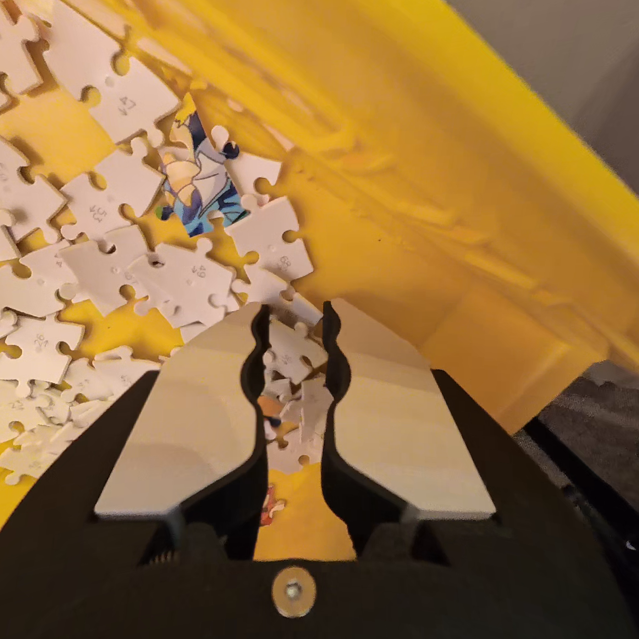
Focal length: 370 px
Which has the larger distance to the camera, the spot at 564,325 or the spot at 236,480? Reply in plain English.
The spot at 564,325, by depth.
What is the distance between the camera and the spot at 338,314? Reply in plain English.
11.6 centimeters from the camera.
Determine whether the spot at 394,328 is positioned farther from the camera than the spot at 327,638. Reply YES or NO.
YES
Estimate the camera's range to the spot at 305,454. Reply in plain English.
The depth is 18.0 centimeters.
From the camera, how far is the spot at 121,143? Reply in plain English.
Roughly 11.8 centimeters.
